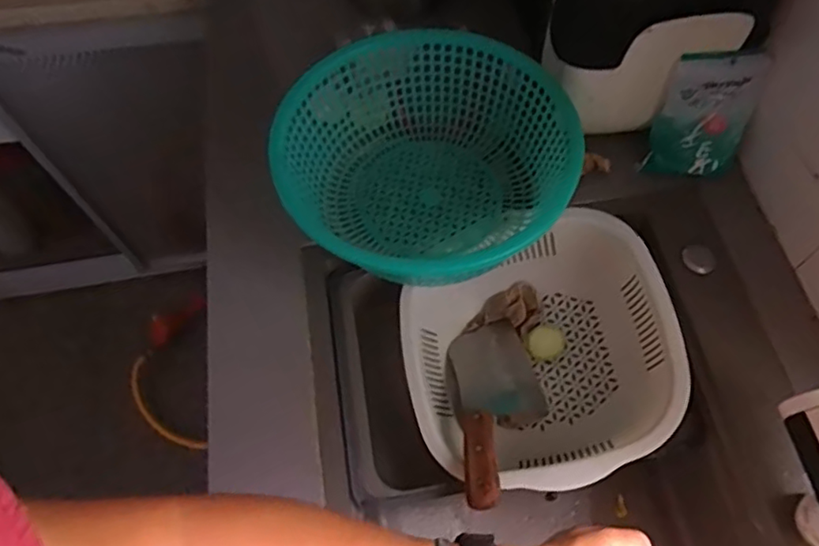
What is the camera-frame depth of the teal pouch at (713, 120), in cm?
64.8
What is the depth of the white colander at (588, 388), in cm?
62.0
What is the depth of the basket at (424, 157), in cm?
61.3
